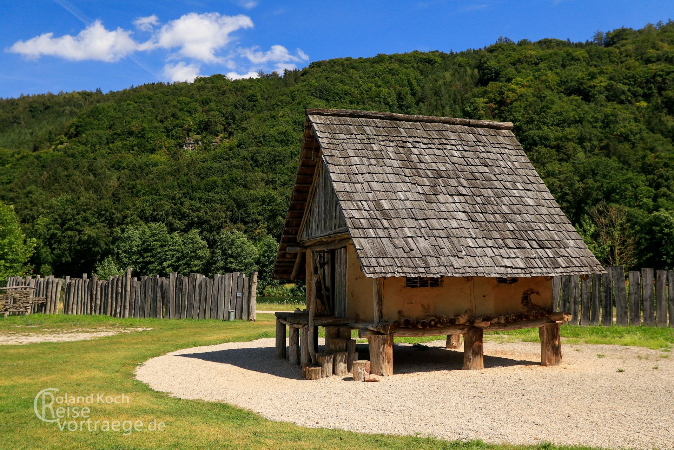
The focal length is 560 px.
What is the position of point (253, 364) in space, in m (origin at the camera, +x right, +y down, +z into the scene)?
(-2.01, 3.35, 13.55)

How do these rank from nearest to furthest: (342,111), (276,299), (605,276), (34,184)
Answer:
(342,111), (605,276), (276,299), (34,184)

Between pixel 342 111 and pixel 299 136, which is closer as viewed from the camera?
pixel 342 111

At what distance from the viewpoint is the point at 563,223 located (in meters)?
12.9

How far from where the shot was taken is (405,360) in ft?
43.5

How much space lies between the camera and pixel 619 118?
5362 centimetres

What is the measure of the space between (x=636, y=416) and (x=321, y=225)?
25.8ft

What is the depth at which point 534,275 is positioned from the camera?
11.1 metres

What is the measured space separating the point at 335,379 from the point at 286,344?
7.26 metres

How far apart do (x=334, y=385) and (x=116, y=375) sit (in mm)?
4730

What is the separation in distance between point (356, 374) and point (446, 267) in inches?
105

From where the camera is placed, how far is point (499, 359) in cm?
1347

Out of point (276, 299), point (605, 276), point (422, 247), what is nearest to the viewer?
point (422, 247)

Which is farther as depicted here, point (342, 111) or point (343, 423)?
point (342, 111)

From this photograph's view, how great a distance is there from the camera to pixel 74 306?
1109 inches

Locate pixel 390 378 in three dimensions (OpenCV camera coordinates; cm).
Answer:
(102, 293, 1071)

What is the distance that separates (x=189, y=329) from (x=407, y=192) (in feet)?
42.2

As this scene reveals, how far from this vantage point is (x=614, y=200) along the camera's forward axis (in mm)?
43406

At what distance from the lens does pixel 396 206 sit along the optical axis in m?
11.5

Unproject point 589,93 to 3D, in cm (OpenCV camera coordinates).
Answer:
(2663, -1384, 5916)

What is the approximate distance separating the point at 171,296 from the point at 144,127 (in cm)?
5885

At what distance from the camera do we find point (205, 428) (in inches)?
286
